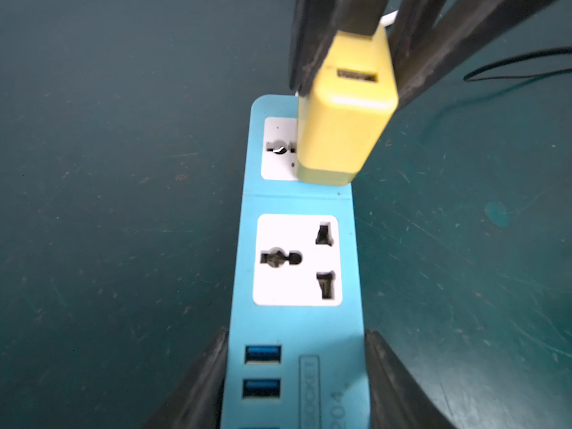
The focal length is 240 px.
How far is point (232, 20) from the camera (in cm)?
19.6
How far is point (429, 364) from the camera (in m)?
0.103
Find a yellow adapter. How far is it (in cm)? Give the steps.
Pixel: (348, 108)
Edge pixels: (311, 86), (384, 128)
Apparent span = √((384 − 311)² + (128 − 86)²) = 84 px
Real span ≈ 2.5 cm
Distance = focal length × real span ÷ apparent span = 240 × 2.5 ÷ 84 = 7.1 cm
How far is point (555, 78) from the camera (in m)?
0.178
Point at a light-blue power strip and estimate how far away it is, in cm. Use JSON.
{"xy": [297, 379], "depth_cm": 7.9}
